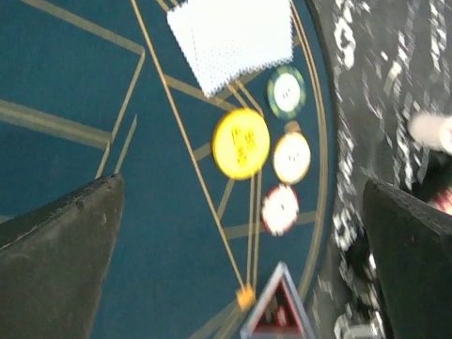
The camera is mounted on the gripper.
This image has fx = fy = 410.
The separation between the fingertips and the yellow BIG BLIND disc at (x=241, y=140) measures 163 millimeters.
